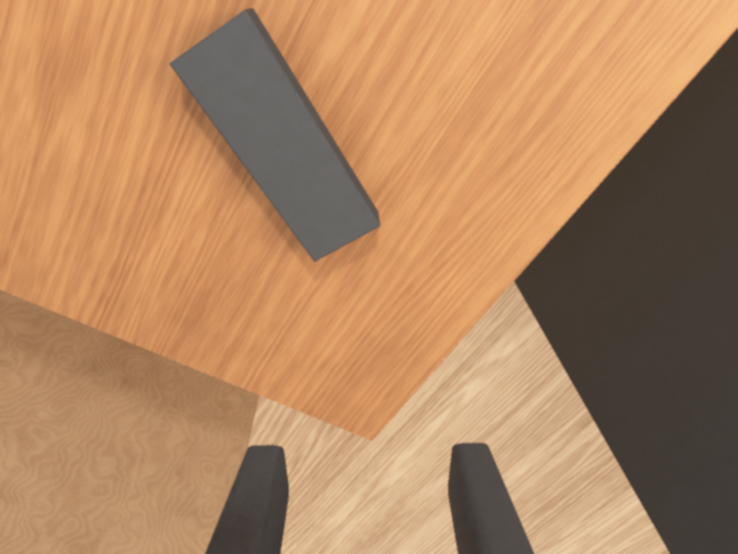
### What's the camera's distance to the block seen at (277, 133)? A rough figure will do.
Approx. 218 mm.

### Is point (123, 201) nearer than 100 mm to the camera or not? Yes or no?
No.

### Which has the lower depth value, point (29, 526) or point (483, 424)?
Point (29, 526).

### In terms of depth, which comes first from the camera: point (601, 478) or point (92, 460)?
Point (92, 460).

